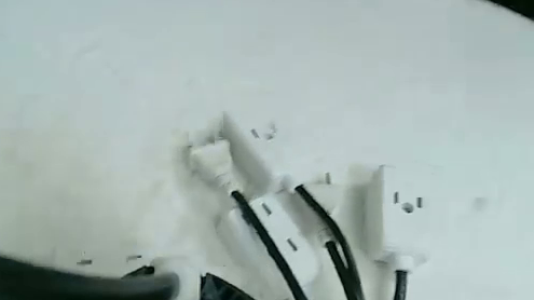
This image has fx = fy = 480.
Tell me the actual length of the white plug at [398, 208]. 1.9 inches.
